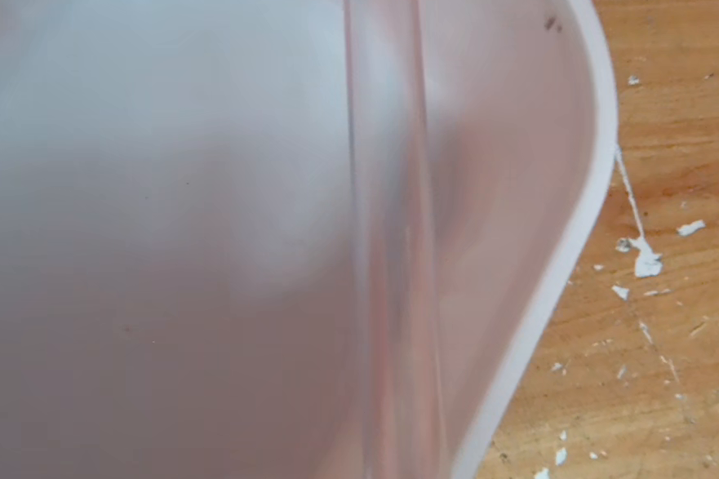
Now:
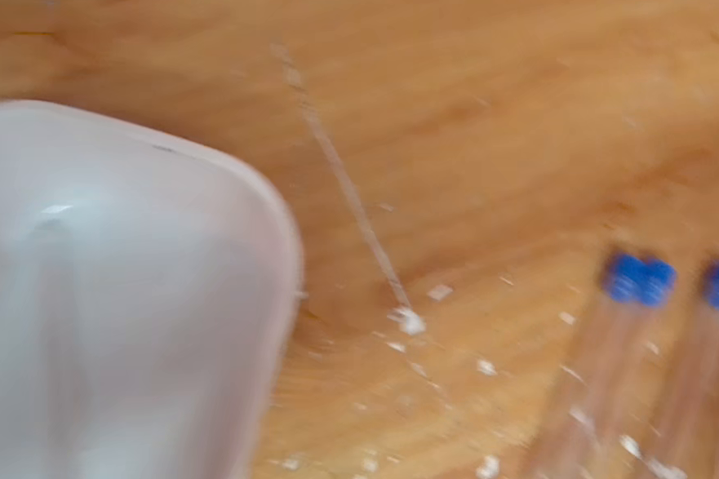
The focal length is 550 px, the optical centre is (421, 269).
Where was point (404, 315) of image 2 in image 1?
[634, 246]
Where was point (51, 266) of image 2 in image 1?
[132, 34]
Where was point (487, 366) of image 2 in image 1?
out of view
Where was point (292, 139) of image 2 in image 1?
out of view
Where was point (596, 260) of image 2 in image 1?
out of view
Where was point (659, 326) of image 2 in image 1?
out of view
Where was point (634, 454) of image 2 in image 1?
out of view
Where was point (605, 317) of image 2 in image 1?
out of view
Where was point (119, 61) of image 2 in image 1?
out of view
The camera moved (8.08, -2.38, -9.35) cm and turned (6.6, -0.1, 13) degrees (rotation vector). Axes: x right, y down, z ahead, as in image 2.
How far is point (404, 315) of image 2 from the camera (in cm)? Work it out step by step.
Match in image 1: (634, 246)
Lens distortion: small
Corrected for the turn = (634, 246) rotated by (-6.6, 0.1, -13) degrees = (631, 261)
Disparity in x = 631 − 404 = 227 px
Pixels from centre = 631 − 421 = 210 px
Depth = (focal length × move right − pixels from centre × move ahead) ÷ disparity = (550 × 8.08 − 210 × (-9.35)) ÷ 227 = (4444 − (-1963.5)) ÷ 227 = 6407.5 ÷ 227 = 28.2 cm
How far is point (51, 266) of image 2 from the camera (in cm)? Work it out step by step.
Match in image 1: (132, 34)
Lens distortion: small, but non-square pixels can throw off triangulation
Estimated depth ≈ 26.0 cm
